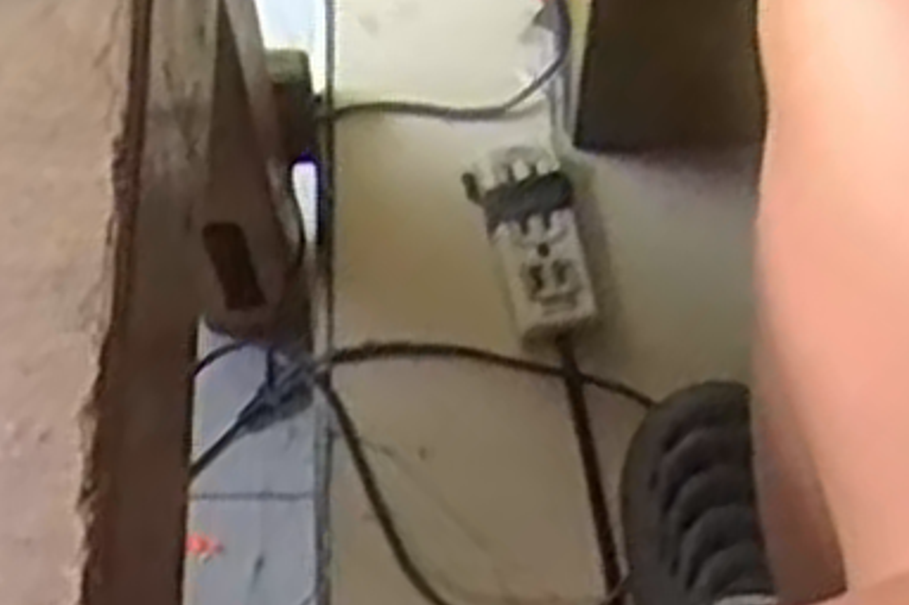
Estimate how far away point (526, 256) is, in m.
0.88
